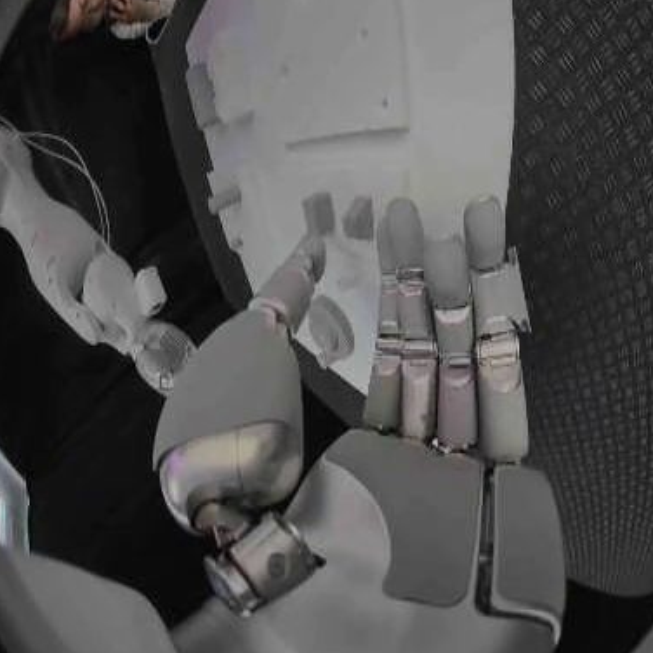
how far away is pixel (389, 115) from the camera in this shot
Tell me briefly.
Depth: 3.7 inches.
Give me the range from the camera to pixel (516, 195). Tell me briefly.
Somewhere near 3.1 inches.
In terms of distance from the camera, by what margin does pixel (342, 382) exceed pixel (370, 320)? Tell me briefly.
Looks like 4.8 inches.
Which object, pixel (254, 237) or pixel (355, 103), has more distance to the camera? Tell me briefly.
I think pixel (254, 237).
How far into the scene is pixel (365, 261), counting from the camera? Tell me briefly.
The camera is 6.6 inches from pixel (365, 261).
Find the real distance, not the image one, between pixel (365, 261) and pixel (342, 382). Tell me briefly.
The distance is about 7.3 inches.
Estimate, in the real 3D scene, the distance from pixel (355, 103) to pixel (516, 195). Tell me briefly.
Somewhere around 3.6 inches.
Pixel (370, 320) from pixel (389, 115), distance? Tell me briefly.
Looks like 5.2 inches.
